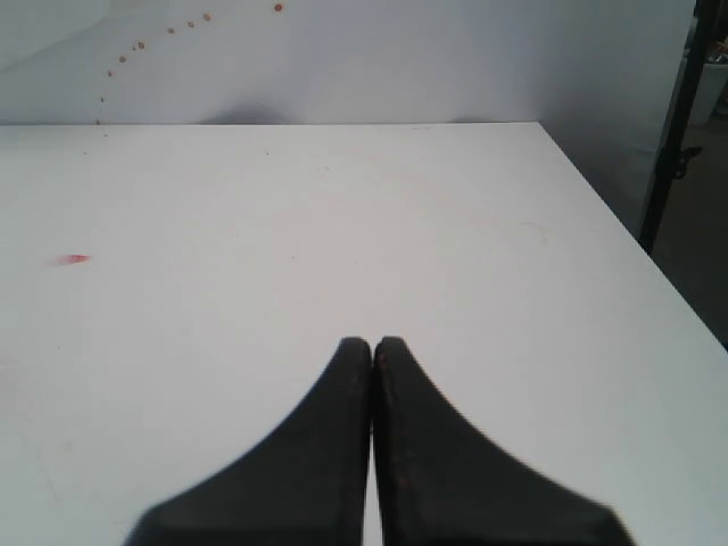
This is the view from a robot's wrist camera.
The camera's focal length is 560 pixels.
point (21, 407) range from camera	13.2 inches.
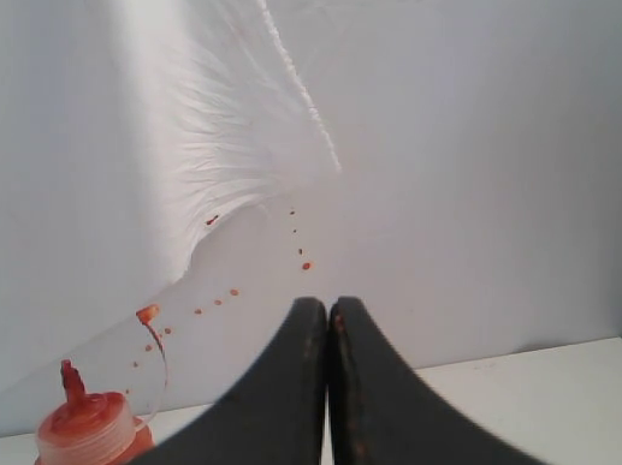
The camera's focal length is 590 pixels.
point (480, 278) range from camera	25.8 inches.
